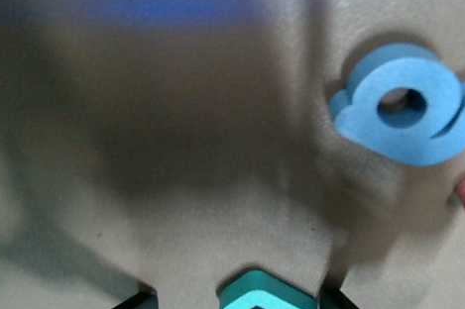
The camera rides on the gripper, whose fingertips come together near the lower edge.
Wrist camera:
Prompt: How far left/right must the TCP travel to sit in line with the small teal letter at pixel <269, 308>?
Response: Right by 1.2 centimetres.

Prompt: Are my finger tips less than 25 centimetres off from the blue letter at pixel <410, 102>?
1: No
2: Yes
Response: 2

